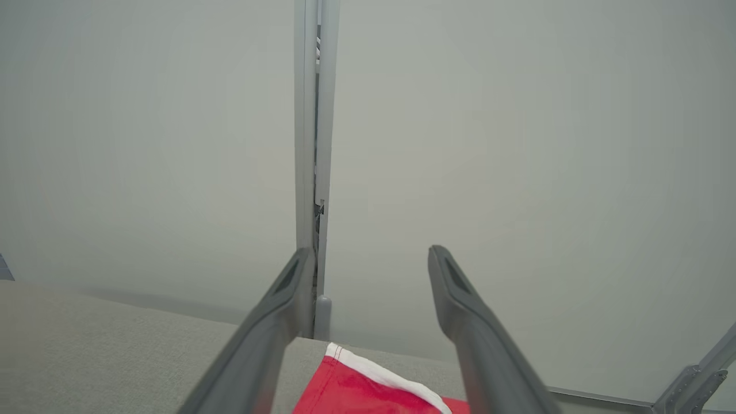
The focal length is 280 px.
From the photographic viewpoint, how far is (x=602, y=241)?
0.596 meters

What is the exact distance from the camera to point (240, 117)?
22.34 inches

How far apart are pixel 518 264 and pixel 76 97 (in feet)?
3.355

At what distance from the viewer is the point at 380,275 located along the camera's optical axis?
0.700 m

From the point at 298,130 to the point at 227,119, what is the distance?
14.4 centimetres

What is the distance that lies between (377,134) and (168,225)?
54.5 cm

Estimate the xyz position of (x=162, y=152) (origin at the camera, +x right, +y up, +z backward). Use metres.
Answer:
(-0.446, 0.115, -0.605)

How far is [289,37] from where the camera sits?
509 millimetres

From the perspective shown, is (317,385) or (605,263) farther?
(605,263)

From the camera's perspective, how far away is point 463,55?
491 millimetres

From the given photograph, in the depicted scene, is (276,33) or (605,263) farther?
(605,263)

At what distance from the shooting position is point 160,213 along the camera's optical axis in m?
0.665

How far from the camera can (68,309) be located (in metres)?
0.405

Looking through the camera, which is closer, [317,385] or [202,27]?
[317,385]

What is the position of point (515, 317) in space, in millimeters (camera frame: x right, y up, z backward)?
(368, -281, -704)

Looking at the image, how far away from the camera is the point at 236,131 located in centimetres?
58.0

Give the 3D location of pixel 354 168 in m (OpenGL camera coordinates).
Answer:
(-0.029, 0.076, -0.598)

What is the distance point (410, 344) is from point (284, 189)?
536 millimetres

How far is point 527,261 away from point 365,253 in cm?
36.8

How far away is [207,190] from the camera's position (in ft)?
2.081

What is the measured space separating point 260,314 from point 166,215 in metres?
0.744

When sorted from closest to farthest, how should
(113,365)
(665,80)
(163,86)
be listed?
(113,365) < (665,80) < (163,86)

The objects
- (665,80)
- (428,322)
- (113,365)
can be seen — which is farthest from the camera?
(428,322)
